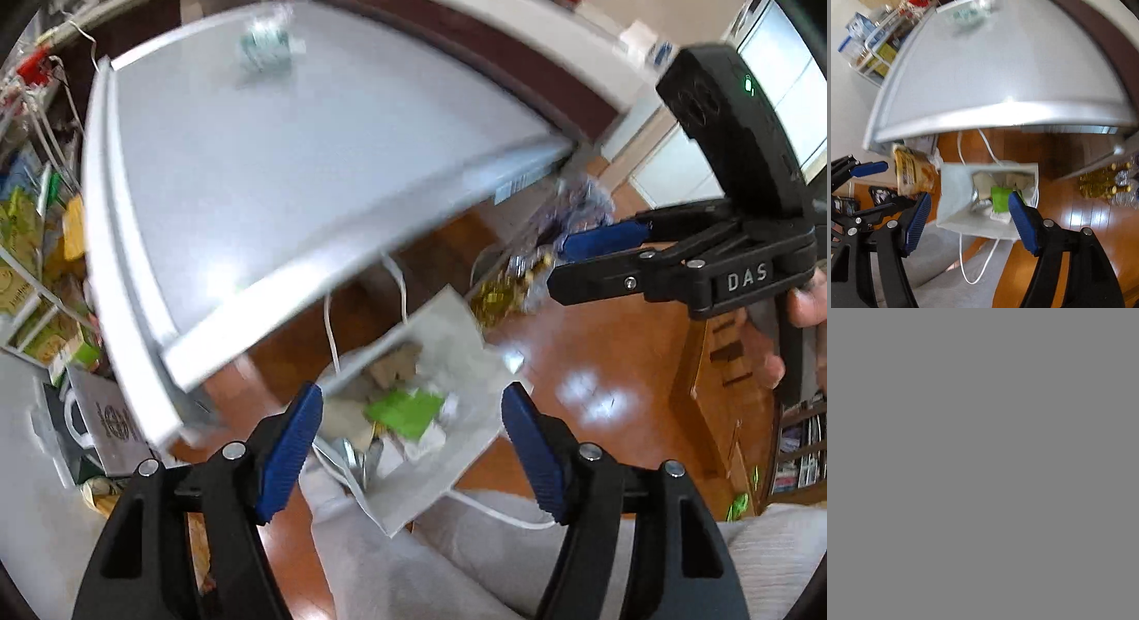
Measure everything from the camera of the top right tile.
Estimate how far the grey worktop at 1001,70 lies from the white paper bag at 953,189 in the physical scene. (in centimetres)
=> Around 33.6 centimetres.
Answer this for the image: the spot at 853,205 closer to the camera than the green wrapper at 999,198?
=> No.
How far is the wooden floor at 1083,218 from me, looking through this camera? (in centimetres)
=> It's about 63.4 centimetres away.
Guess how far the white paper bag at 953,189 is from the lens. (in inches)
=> Around 15.7 inches.
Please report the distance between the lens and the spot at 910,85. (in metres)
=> About 0.205 metres from the camera.
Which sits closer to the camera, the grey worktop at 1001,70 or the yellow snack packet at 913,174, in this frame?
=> The grey worktop is in front.
